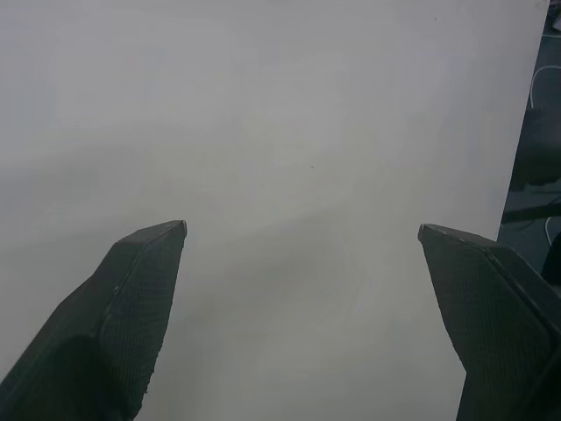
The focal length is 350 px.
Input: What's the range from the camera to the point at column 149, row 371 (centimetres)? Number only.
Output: 7.2
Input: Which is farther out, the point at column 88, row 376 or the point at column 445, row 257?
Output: point at column 445, row 257
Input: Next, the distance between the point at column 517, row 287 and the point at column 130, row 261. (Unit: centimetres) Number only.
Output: 7.4
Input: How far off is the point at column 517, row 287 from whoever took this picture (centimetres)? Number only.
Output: 6.3
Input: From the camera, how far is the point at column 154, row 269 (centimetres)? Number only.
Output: 7.6
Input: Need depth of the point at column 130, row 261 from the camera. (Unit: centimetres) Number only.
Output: 6.8
